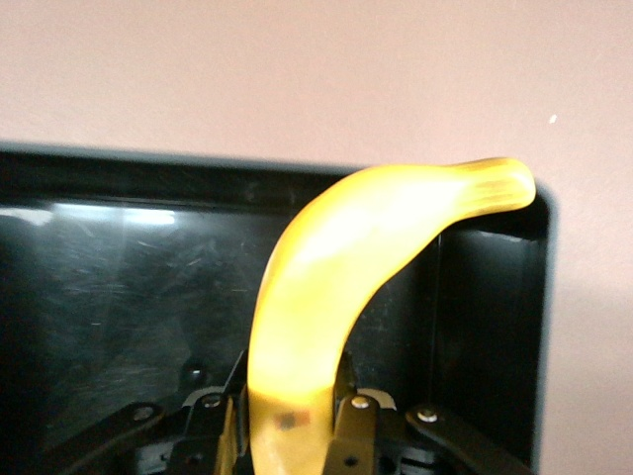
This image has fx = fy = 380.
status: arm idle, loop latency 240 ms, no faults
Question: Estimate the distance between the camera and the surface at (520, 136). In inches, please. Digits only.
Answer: 10

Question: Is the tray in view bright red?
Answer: No, the tray is black.

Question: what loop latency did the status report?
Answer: 240 ms

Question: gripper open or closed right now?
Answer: Closed around an object

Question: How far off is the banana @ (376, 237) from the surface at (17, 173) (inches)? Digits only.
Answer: 7

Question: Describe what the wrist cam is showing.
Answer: A gripper is holding a yellow banana, likely a fake one, over a black tray on a plain pinkish surface.

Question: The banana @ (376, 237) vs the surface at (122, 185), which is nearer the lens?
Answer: banana @ (376, 237)

